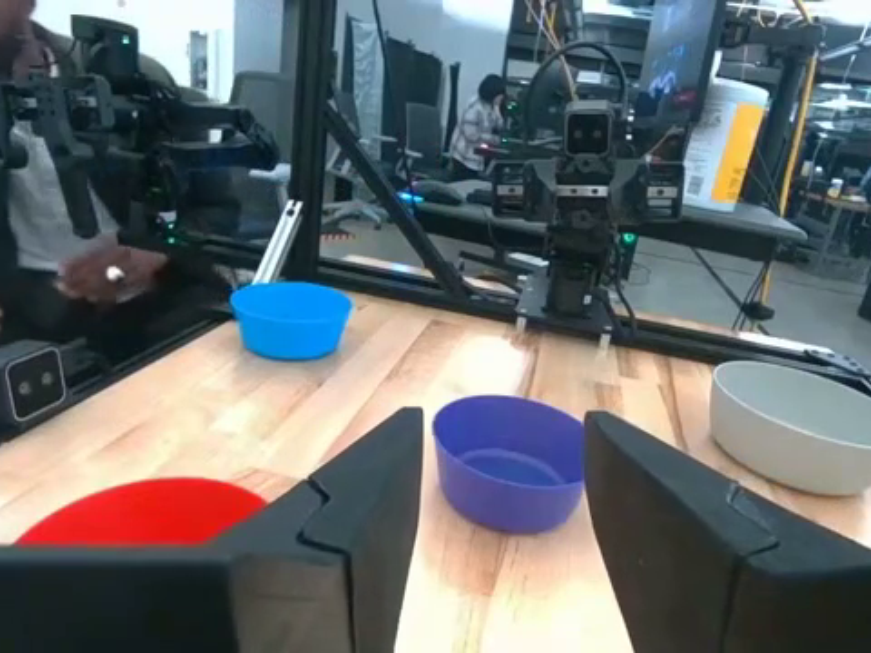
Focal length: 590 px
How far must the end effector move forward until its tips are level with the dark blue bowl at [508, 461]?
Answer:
295 millimeters
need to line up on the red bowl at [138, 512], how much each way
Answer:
Left by 175 millimeters, down by 137 millimeters
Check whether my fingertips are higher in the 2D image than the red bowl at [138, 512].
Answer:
Yes
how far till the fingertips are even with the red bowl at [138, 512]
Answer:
153 millimeters
